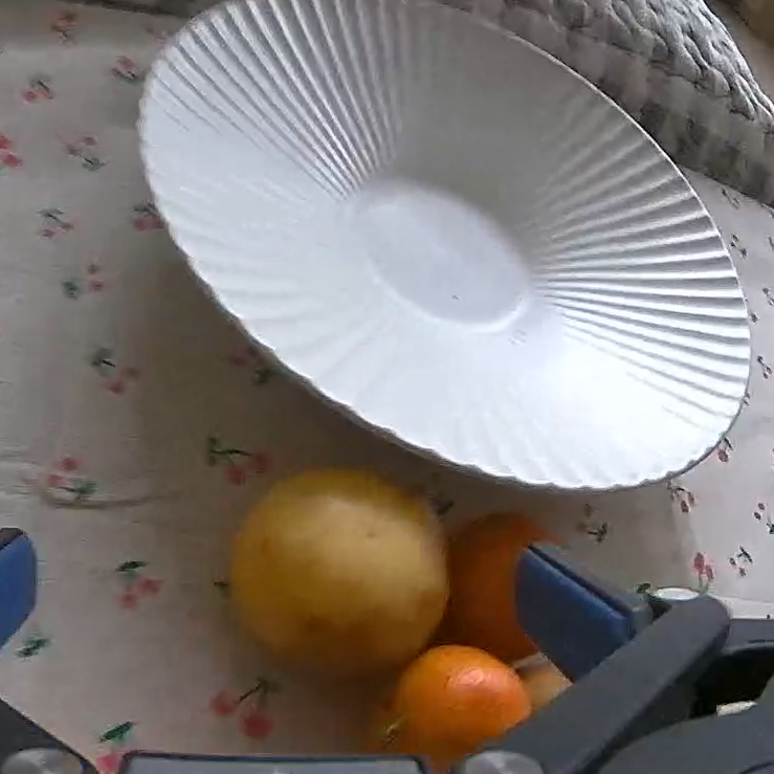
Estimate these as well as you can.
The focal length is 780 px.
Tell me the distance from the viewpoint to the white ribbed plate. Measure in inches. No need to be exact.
Estimated at 11 in.
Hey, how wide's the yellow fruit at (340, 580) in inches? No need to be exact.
Maybe 2 in.
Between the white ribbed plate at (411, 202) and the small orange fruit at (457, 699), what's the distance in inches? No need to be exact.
7 in or so.
